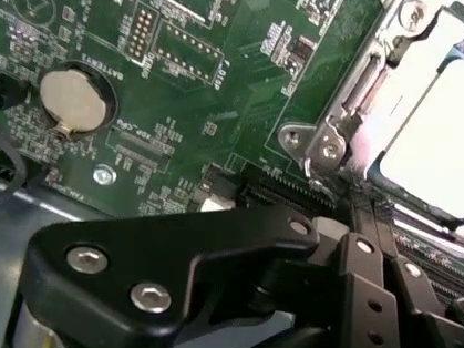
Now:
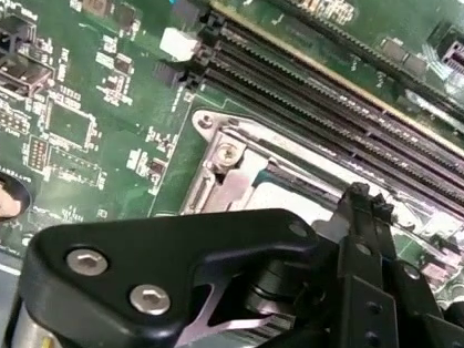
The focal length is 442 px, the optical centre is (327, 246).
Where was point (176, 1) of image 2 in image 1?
out of view
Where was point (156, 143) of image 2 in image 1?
[309, 11]
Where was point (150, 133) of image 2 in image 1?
out of view
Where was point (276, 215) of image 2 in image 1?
on the gripper
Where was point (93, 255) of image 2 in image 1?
on the gripper
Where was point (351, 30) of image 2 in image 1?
out of view
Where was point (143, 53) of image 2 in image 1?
out of view
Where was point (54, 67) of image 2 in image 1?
out of view
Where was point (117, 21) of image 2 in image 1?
out of view
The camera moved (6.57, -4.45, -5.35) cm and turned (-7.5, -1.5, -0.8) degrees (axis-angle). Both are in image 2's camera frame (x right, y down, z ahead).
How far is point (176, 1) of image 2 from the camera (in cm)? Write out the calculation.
In image 1: out of view, so can't triangulate
Estimated depth: about 12.1 cm
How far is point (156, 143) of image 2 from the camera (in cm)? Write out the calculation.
In image 1: (309, 11)
Lens distortion: small
Without the rotation = (309, 11) rotated by (7.5, 1.5, 0.8) degrees = (324, -69)
Parallax in y = -69 - 143 = -212 px
Pixels from centre = -69 - 246 = -315 px
Depth = (focal length * move down - pixels from centre * move ahead) / parallax = (442 * (-4.45) - (-315) * (-5.35)) / (-212) = (-1966.9 - 1685.25) / (-212) = -3652.15 / (-212) = 17.2 cm
